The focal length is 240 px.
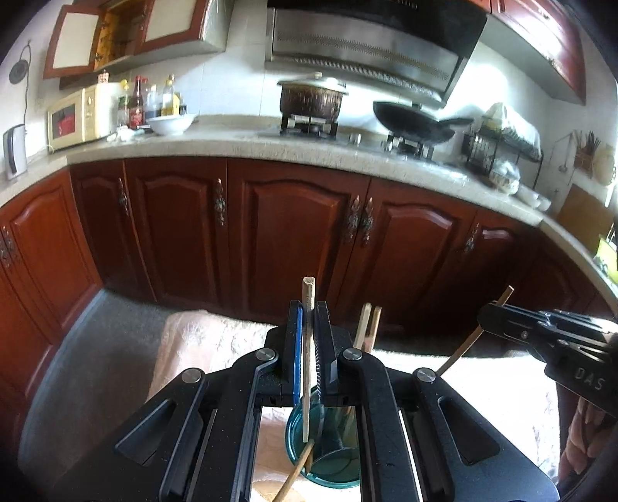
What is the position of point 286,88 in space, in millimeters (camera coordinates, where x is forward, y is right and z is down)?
(645, -64, -542)

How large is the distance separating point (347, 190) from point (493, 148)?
3.184 feet

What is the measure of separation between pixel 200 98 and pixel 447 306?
1494mm

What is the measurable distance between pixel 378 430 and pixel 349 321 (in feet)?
2.94

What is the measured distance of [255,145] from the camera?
563mm

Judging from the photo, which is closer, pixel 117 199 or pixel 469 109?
pixel 117 199

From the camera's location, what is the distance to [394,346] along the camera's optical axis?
93.5 cm

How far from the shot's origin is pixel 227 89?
89.1 cm

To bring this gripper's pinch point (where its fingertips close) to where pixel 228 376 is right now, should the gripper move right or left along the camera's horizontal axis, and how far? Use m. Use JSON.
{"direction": "left", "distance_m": 0.027}

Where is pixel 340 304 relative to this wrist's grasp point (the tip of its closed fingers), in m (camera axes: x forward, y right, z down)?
(0.750, 0.132, 0.160)

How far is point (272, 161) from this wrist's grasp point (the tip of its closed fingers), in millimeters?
554

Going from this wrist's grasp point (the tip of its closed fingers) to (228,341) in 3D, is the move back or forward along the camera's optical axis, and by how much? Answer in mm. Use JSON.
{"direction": "forward", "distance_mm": 217}

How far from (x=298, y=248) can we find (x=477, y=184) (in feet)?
2.15

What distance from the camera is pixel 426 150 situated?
2.788 feet

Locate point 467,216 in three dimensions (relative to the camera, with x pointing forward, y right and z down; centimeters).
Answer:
(65.1, 53.5, -12.2)

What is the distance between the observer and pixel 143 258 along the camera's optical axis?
0.80 metres

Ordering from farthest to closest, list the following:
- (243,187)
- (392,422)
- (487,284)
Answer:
(487,284), (243,187), (392,422)

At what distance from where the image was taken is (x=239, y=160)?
599 millimetres

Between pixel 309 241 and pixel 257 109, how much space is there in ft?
2.34

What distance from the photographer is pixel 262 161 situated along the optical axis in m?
0.60

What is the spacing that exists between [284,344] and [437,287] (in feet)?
2.95

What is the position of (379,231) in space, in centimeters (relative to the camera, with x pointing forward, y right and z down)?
(70.8, 22.5, -6.6)

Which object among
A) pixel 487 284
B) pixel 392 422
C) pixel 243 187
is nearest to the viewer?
pixel 392 422

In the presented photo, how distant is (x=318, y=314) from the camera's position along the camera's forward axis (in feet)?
0.36

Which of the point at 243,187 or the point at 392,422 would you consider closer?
the point at 392,422

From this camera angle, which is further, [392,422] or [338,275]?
[338,275]

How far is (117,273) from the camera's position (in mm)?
853
